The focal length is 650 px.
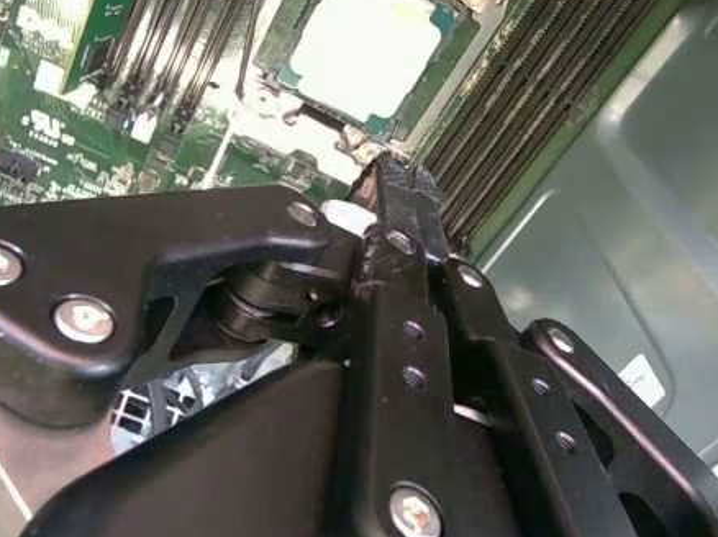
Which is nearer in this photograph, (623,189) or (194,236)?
(194,236)

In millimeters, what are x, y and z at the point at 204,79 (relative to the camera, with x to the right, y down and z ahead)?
(-57, -70, 236)

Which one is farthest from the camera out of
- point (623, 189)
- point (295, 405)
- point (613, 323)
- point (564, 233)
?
point (564, 233)

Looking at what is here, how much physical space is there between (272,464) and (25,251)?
3.7cm

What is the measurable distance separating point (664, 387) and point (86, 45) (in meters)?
0.197

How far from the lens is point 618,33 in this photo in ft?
0.748

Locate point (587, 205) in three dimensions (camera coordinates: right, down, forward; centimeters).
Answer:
(8.2, -2.3, 23.4)

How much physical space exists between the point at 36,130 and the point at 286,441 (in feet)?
0.731

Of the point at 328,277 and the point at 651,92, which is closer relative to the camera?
the point at 328,277

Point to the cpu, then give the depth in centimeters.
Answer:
(368, 43), 22.3 centimeters

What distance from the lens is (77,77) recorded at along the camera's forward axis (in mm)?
208

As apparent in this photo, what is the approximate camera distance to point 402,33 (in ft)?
0.726

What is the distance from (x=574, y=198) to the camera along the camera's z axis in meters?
0.242

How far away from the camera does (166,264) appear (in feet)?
0.280

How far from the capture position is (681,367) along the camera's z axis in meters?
0.169

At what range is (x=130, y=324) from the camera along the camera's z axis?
7.2cm

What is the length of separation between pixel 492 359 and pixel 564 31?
0.169m

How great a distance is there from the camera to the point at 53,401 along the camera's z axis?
66 mm
